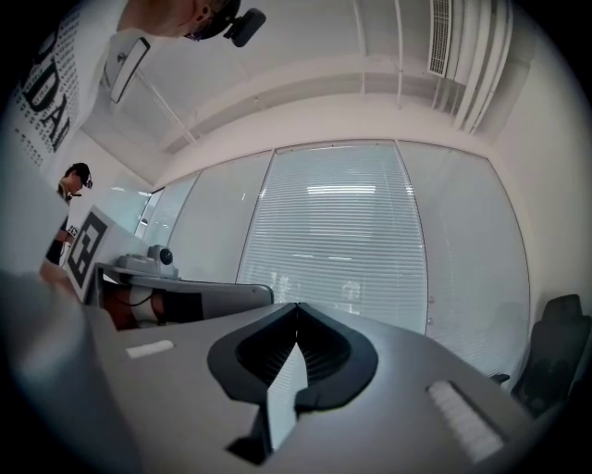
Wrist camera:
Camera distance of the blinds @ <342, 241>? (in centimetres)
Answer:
74.2 cm
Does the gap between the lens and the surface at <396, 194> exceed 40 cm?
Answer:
Yes
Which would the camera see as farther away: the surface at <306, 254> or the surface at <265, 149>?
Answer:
The surface at <265, 149>
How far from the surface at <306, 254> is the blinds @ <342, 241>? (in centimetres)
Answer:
21.1 cm
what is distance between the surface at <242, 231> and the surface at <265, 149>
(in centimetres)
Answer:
85.3 cm
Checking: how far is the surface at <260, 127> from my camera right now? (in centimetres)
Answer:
145.0 cm
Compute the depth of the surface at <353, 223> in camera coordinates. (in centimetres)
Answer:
76.1 cm
